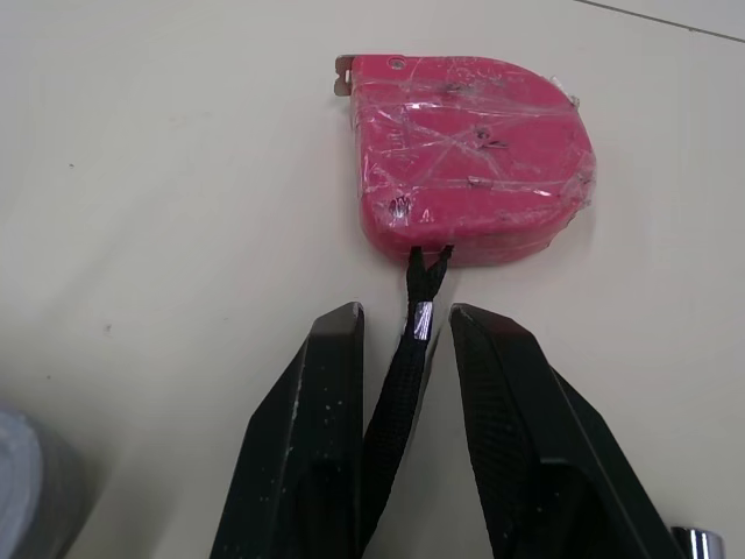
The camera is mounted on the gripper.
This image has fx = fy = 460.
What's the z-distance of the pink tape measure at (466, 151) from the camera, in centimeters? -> Looks like 10.6 cm.
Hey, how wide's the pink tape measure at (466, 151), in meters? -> Close to 0.057 m.
